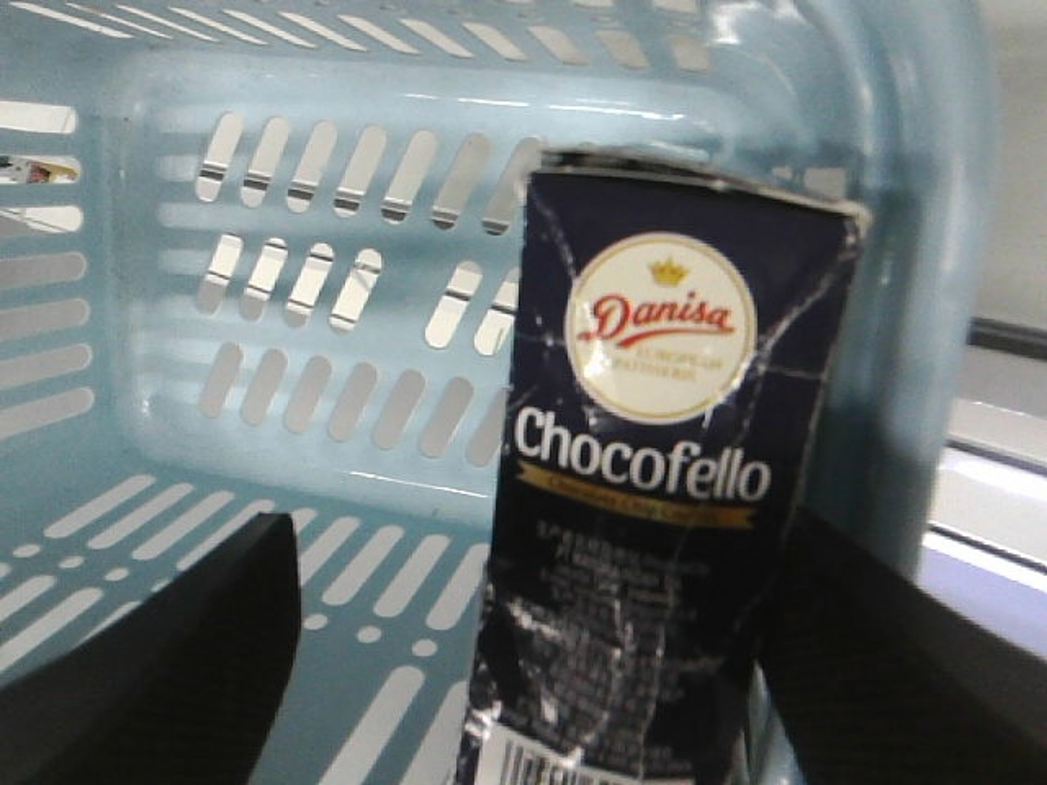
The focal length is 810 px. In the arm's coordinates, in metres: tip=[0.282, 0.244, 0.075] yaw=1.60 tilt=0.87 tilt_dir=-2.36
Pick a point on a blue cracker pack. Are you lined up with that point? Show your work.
Blue cracker pack: at (684, 290)
Where the gripper would land if it went straight down: (522, 566)
Offset right in the image ≈ 0.036 m
Offset up in the image ≈ 0.032 m
Image right, in the arm's axes = (cos(yaw), sin(yaw)) = (cos(1.60), sin(1.60)) = (-0.029, 1.000)
Image up, in the arm's axes = (-sin(yaw), cos(yaw)) = (-1.000, -0.029)
Move = offset right × image right + offset up × image up = 0.036 × (-0.029, 1.000) + 0.032 × (-1.000, -0.029) = (-0.033, 0.035) m
Target = tip + move = (0.282, 0.244) + (-0.033, 0.035) = (0.249, 0.279) m
Length of the move = √((-0.033)² + 0.035²) = 0.048 m
Lined up (within 0.02 m)? 0.048 ≥ 0.02, so no
